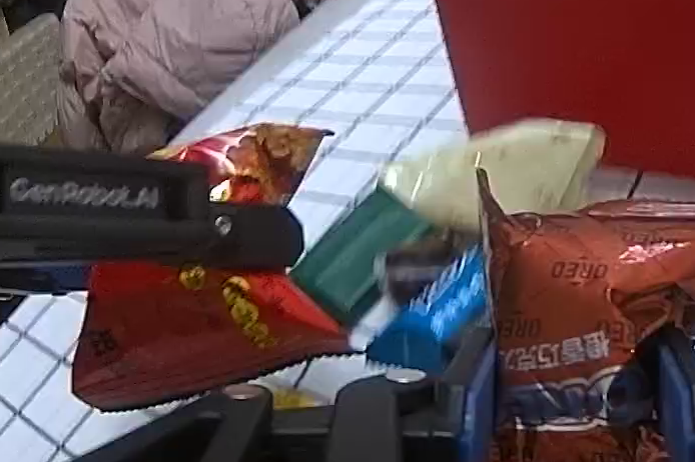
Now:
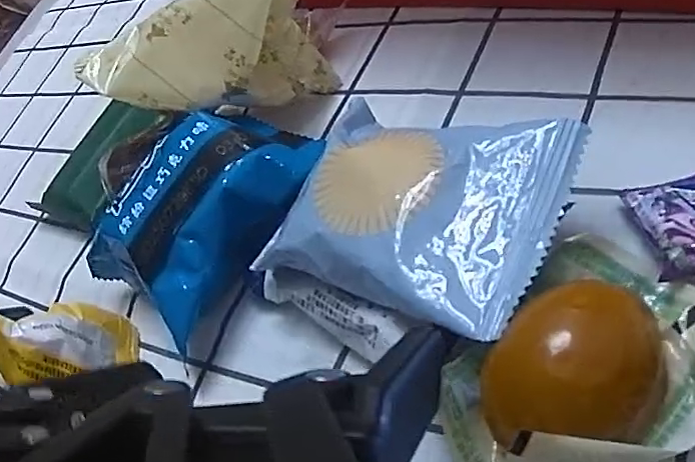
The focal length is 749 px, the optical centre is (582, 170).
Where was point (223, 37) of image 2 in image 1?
[533, 176]
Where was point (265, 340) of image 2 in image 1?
hidden
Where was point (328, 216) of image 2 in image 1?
hidden
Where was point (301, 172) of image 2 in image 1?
hidden
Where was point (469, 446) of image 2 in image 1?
out of view
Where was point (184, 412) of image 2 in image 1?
on the gripper
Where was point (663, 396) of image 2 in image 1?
out of view
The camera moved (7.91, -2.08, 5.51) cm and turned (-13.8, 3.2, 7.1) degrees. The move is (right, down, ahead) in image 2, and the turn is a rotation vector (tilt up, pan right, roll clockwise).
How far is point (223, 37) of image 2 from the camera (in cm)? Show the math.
Same point in image 1: (533, 176)
Lens distortion: too large to triangulate
Depth by eye ≈ 22.3 cm
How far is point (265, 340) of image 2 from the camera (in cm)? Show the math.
Same point in image 1: hidden, so can't triangulate
Depth by eye ≈ 20.5 cm
